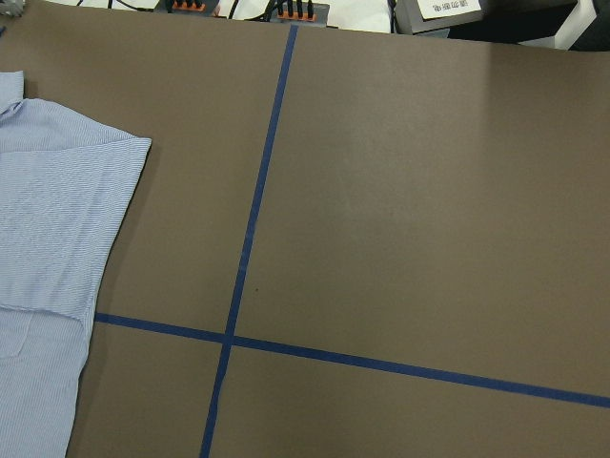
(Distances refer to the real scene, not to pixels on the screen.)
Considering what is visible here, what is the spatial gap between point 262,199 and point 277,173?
3.7cm

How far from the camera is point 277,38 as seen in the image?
0.57 meters

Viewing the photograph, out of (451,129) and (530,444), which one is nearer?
(530,444)

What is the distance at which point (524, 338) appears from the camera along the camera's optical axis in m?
0.45

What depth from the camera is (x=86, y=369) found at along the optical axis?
1.562ft

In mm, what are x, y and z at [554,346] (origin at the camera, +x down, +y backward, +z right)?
(122, -450, 254)

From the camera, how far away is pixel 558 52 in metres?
0.54

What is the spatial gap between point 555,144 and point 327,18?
37.0 centimetres

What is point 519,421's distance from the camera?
43.5cm

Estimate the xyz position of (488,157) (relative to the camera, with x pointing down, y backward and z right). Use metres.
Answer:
(-0.080, -0.507, 0.210)

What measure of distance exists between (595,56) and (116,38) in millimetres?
605

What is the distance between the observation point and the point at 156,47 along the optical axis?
1.889 feet

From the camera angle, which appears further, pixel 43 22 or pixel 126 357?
pixel 43 22

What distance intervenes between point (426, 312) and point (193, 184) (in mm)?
302

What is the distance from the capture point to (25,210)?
0.53 meters

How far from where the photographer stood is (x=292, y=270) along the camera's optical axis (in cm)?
48.9

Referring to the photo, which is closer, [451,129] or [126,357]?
[126,357]

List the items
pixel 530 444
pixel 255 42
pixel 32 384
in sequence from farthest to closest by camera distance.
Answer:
pixel 255 42
pixel 32 384
pixel 530 444

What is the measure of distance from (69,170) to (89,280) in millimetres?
144

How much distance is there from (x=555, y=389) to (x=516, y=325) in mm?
70

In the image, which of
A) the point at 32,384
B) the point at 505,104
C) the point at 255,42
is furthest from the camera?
the point at 255,42

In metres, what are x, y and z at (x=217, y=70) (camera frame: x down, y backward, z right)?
(-0.200, -0.561, -0.112)

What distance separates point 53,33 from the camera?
1.944ft
